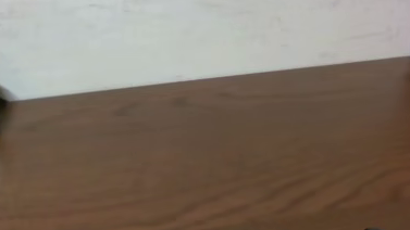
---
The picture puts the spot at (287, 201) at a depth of 33.3 cm.
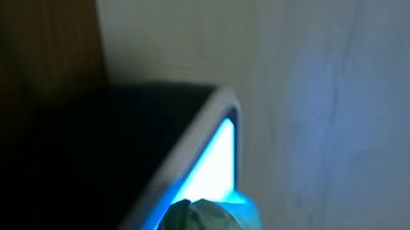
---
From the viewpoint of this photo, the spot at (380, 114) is 19.4 cm away.
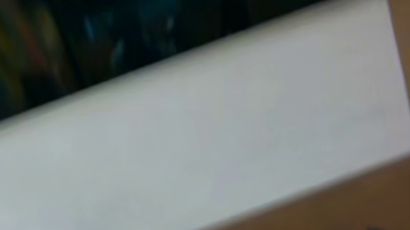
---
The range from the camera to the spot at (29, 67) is 66.8 cm.
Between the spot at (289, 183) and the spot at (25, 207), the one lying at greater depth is the spot at (289, 183).
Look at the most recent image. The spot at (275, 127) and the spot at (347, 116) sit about 16.3 cm from each other.
